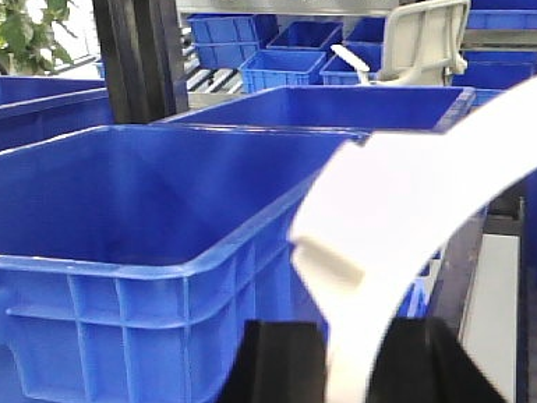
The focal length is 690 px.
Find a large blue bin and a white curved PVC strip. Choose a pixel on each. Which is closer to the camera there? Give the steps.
Large blue bin: pixel (297, 108), depth ≈ 118.9 cm
White curved PVC strip: pixel (388, 201), depth ≈ 10.3 cm
Comparison: 10.3 < 118.9
Answer: white curved PVC strip
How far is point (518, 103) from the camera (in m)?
0.11
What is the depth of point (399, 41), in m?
2.26
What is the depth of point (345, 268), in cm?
10.3
